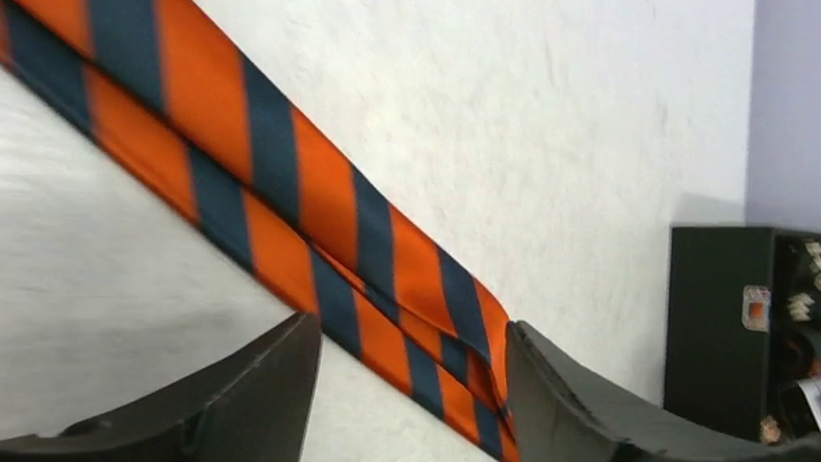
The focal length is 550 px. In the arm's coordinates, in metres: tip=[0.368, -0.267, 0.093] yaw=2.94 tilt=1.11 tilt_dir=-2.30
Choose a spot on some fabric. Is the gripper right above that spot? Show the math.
Fabric: pixel (97, 32)
Going straight down, the gripper lands at: (278, 313)
Gap right in the image ≈ -0.062 m
Gap up in the image ≈ 0.082 m
Image right, in the arm's axes = (cos(yaw), sin(yaw)) = (cos(2.94), sin(2.94)) = (-0.980, 0.200)
Image up, in the arm's axes = (-sin(yaw), cos(yaw)) = (-0.200, -0.980)
Move = gap right × image right + gap up × image up = -0.062 × (-0.980, 0.200) + 0.082 × (-0.200, -0.980) = (0.044, -0.093) m
New position = tip + move = (0.368, -0.267) + (0.044, -0.093) = (0.412, -0.360) m
Distance to move = √(0.044² + (-0.093)²) = 0.103 m
Lined up (within 0.02 m)? 0.103 ≥ 0.02, so no
